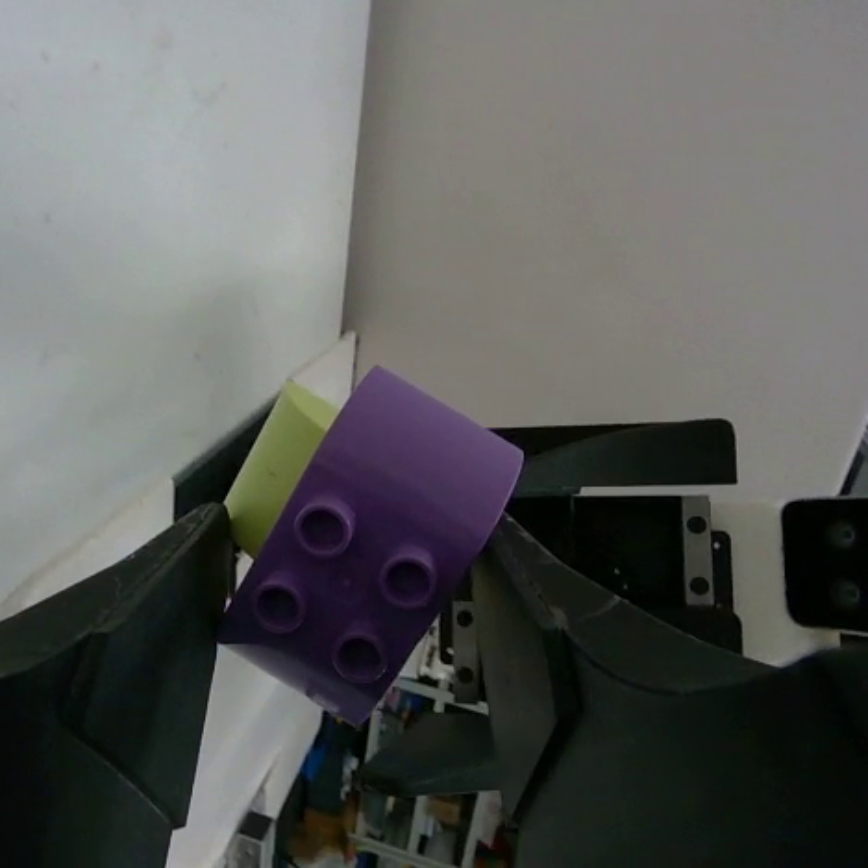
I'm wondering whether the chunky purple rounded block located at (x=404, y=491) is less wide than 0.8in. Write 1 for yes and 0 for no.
0
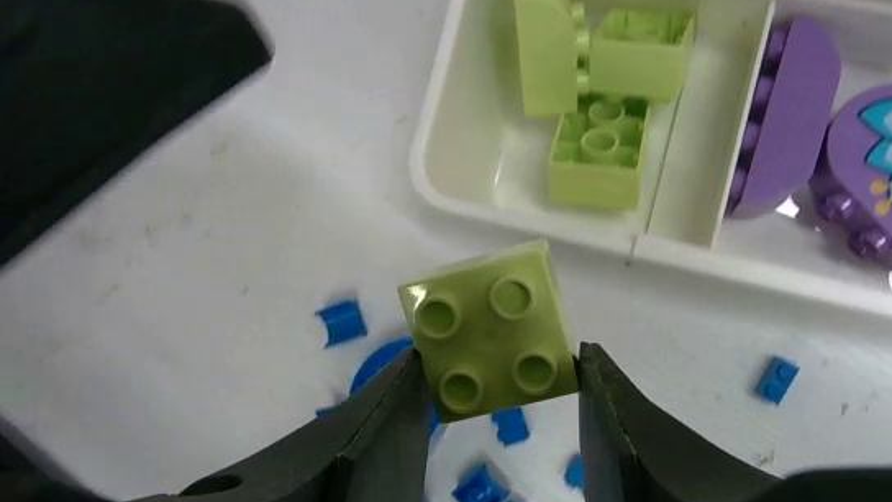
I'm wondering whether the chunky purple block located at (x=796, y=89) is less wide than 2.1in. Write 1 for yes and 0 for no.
1
